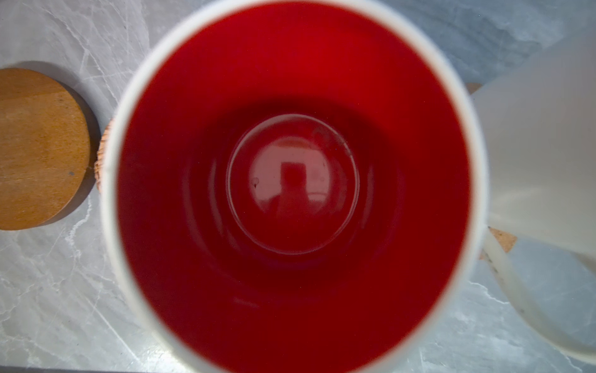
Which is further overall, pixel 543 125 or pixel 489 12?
pixel 489 12

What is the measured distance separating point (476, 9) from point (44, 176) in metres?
0.34

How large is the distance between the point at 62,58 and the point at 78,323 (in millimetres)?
191

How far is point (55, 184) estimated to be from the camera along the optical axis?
146 mm

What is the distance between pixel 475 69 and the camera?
0.17 metres

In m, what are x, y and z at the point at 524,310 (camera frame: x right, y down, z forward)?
(0.099, 0.051, 0.099)

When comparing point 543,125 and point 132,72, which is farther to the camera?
point 132,72

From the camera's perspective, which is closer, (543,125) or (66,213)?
(543,125)

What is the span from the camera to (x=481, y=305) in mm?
168

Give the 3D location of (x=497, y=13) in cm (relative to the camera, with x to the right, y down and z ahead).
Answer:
(15.3, -12.5, 16.6)

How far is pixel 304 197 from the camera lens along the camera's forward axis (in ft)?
0.41

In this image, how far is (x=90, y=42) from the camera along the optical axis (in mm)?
156

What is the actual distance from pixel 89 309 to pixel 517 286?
0.889ft

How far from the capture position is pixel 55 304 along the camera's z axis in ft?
0.52

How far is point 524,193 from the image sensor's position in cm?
8.0

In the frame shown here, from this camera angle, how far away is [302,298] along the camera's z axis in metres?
0.08

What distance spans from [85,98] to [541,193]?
0.27 metres

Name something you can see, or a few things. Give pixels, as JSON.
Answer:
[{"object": "cream white cup", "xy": [546, 161]}]
